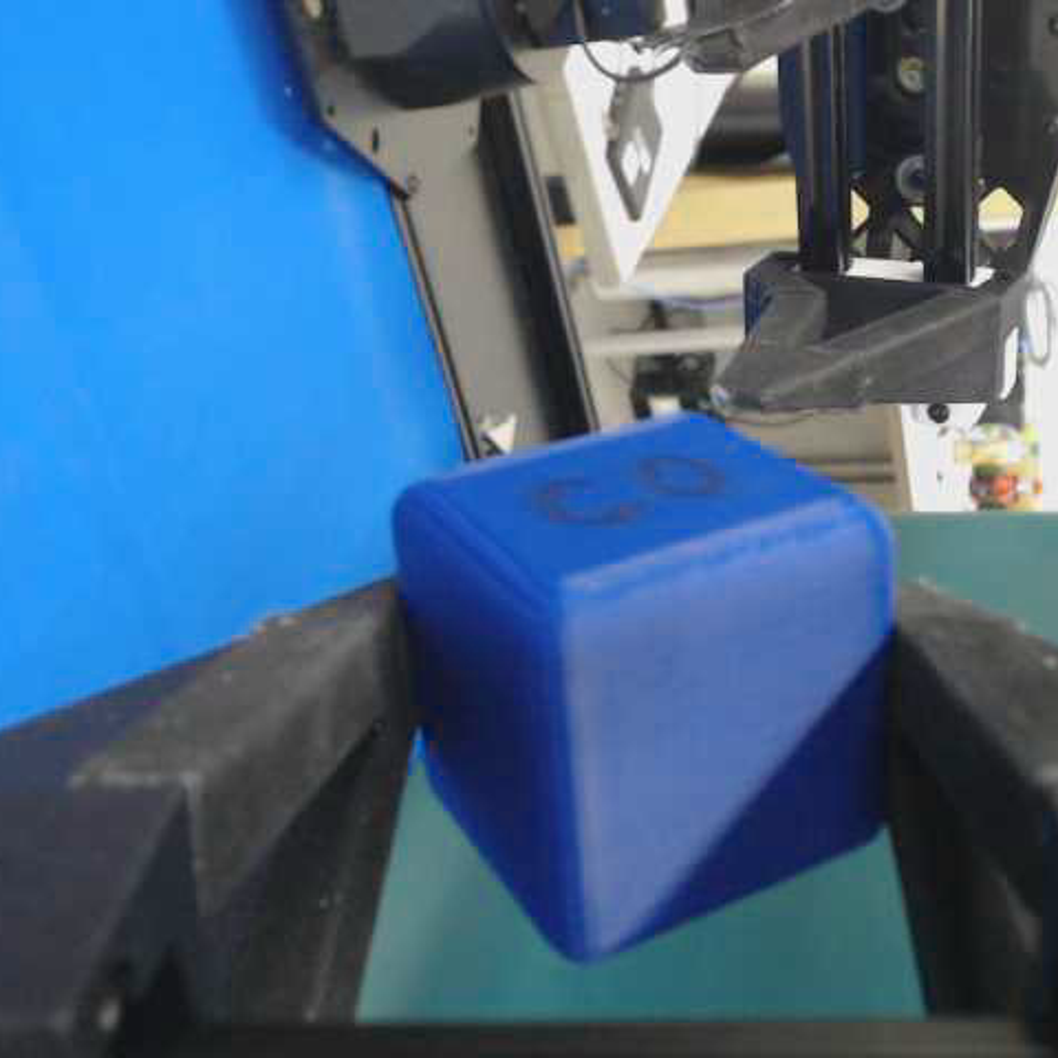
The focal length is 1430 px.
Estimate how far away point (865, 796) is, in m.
0.15
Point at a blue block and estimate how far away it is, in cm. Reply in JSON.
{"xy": [646, 605], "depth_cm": 13.1}
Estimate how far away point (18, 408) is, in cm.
48.9
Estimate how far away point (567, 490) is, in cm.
14.8
